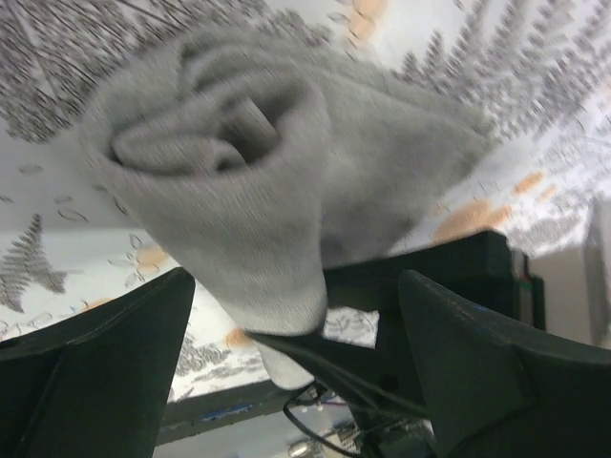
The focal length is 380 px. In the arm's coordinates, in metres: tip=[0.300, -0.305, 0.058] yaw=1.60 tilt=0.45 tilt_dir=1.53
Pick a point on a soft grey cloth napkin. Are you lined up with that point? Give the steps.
Soft grey cloth napkin: at (272, 159)
Spot straight below the gripper: (293, 275)
Error right in the picture ≈ -0.002 m
Error up in the picture ≈ 0.053 m
Picture right, in the arm's axes = (cos(yaw), sin(yaw)) = (cos(1.60), sin(1.60)) = (-0.029, 1.000)
Picture up, in the arm's axes = (-sin(yaw), cos(yaw)) = (-1.000, -0.029)
Move = error right · picture right + error up · picture up = -0.002 · (-0.029, 1.000) + 0.053 · (-1.000, -0.029) = (-0.053, -0.004) m
Target = tip + move = (0.300, -0.305) + (-0.053, -0.004) = (0.247, -0.309) m
Distance to move = √((-0.053)² + (-0.004)²) = 0.053 m
Lined up (within 0.02 m)? 0.053 ≥ 0.02, so no
